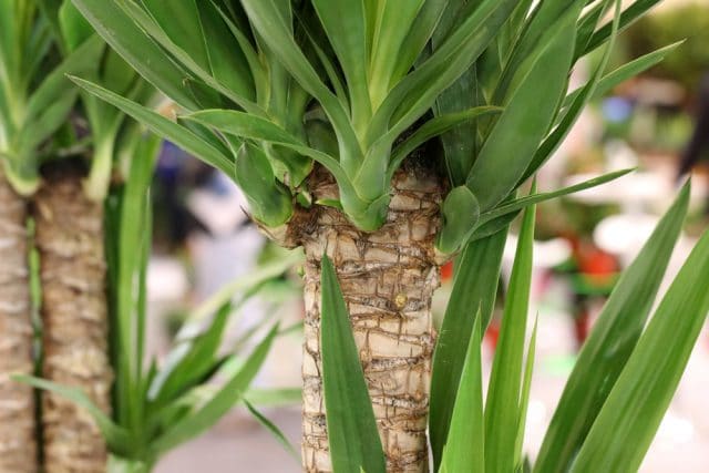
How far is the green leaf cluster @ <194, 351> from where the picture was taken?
1.103 m
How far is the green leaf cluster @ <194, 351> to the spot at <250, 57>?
0.470 m
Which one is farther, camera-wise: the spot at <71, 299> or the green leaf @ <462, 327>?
the spot at <71, 299>
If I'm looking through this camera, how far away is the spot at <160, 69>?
0.707 m
